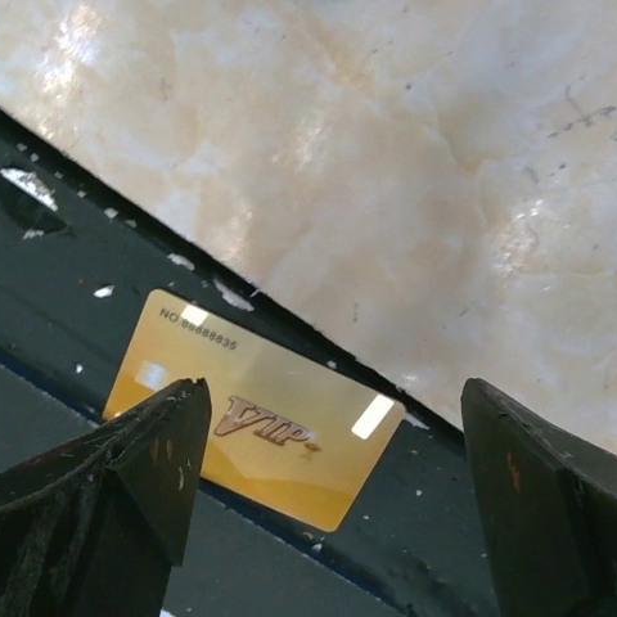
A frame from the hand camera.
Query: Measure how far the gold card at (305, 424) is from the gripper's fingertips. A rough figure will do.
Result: Something like 3 cm.
